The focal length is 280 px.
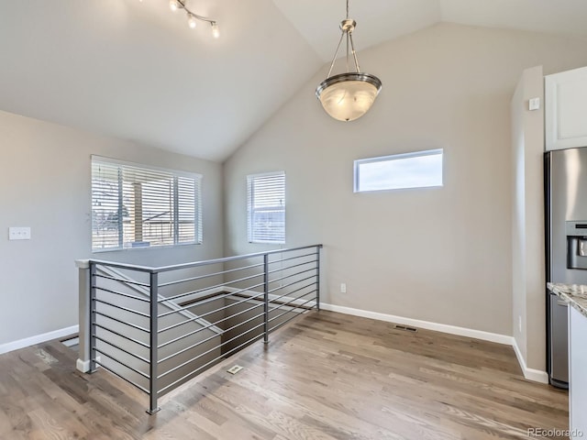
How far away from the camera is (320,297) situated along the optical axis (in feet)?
13.0

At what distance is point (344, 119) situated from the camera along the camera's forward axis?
196 centimetres

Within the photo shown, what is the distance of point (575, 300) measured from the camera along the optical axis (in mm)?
1124

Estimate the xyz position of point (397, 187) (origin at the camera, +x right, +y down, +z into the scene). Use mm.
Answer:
(1265, -396, 3416)

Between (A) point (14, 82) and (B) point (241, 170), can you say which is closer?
(A) point (14, 82)

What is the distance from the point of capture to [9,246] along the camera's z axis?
2.77 metres

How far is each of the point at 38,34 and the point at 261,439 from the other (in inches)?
135

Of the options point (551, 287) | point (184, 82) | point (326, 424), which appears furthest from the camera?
point (184, 82)

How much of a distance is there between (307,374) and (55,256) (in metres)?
2.95

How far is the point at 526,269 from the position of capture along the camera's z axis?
2.25 m

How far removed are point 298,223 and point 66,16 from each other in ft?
10.3

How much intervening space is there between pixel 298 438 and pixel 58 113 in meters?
3.70

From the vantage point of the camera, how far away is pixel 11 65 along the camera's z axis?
2.40m

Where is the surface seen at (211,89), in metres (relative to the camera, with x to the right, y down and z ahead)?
(-1.01, -1.61, 3.46)

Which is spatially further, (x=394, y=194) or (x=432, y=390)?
(x=394, y=194)

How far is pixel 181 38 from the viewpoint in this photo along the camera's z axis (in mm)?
2777

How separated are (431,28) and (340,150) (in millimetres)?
1656

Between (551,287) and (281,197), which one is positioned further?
(281,197)

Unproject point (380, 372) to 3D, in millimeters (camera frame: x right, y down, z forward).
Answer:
(722, 1271, 2340)

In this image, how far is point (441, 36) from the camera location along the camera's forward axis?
3.13m

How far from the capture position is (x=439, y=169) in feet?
10.4

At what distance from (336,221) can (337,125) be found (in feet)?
4.26

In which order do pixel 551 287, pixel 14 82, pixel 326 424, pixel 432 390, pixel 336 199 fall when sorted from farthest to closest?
1. pixel 336 199
2. pixel 14 82
3. pixel 432 390
4. pixel 326 424
5. pixel 551 287
